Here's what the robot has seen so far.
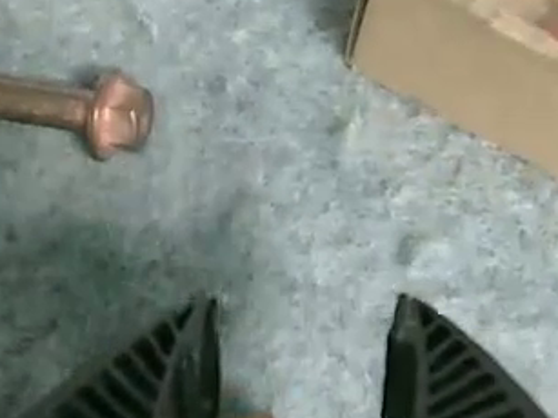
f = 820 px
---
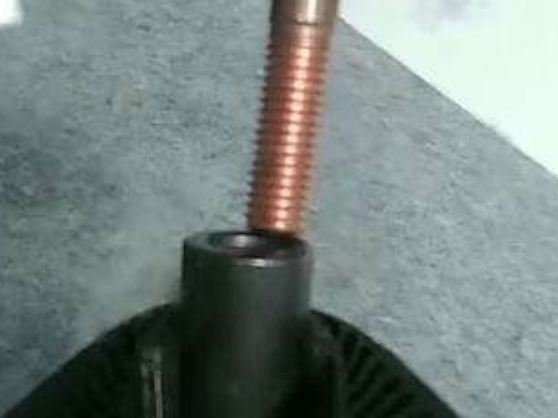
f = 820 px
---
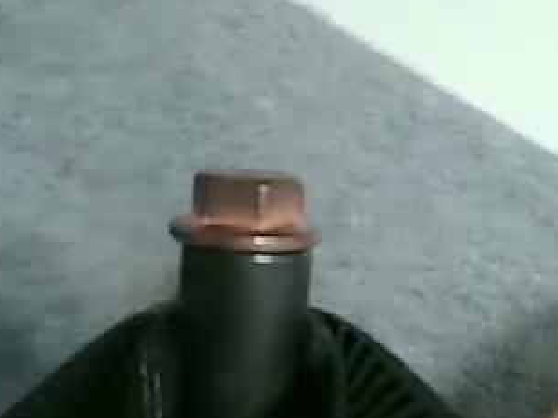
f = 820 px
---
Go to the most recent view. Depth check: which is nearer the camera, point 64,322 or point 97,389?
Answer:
Should be point 97,389.
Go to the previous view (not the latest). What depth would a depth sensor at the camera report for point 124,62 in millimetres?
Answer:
About 438 mm from the camera.
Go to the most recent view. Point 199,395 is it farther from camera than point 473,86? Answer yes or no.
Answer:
no
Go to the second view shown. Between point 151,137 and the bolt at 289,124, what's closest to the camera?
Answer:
The bolt at 289,124 sits closer.
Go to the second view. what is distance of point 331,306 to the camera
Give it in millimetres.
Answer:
345 mm, roughly.
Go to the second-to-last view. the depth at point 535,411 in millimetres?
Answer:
The camera is 340 mm from point 535,411.
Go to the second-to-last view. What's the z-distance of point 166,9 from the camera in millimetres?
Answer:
Point 166,9 sits about 503 mm away.
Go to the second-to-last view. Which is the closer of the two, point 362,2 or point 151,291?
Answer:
Point 151,291, I think.
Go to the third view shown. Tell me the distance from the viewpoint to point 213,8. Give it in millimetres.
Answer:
I'd say 457 mm.
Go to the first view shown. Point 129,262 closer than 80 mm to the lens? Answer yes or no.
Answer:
no
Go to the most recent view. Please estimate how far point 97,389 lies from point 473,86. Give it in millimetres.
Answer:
Around 401 mm, point to point.
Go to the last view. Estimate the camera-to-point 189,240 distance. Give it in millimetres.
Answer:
Its depth is about 120 mm.
